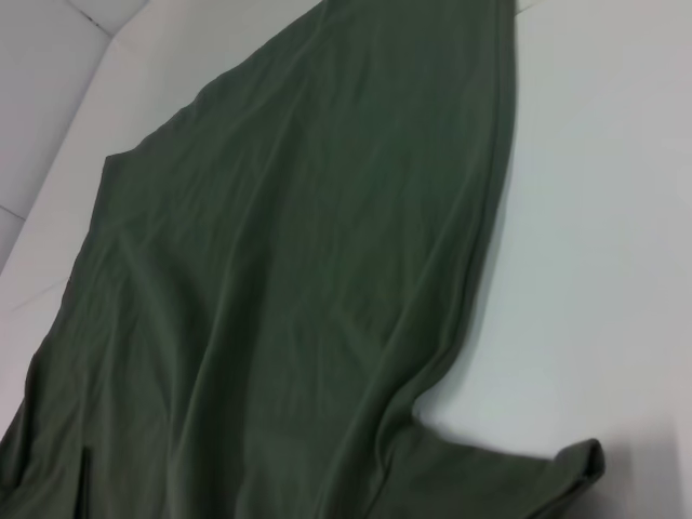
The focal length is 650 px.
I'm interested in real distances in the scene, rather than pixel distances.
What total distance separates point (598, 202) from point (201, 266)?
0.306 m

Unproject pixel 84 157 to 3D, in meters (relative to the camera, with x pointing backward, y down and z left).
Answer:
(-0.918, -0.146, 0.371)

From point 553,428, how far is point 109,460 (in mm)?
315

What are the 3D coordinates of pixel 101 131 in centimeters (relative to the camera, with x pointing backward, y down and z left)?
(-92.7, -18.4, 35.2)

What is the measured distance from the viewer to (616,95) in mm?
302

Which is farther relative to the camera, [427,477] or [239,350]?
[239,350]

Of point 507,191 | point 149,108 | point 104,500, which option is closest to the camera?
point 507,191

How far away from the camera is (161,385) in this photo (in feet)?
1.450

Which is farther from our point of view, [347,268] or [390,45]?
[390,45]

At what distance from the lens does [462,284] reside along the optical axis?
0.301 m

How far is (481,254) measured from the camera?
0.305 meters

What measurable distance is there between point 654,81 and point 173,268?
0.367 m

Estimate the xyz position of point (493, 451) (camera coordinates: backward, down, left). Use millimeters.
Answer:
(-252, 72, -54)

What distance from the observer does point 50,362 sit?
0.604 m

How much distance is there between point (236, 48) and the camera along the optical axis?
704 mm

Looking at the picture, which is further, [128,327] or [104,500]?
[128,327]

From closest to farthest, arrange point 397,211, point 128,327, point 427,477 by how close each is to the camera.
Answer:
point 427,477 → point 397,211 → point 128,327

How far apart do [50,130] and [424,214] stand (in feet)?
3.000

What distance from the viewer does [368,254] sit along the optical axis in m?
0.362

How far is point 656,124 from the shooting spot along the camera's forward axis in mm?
279

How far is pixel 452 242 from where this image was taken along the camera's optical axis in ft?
1.039

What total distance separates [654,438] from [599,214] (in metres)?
0.097

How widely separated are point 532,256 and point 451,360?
0.189 ft
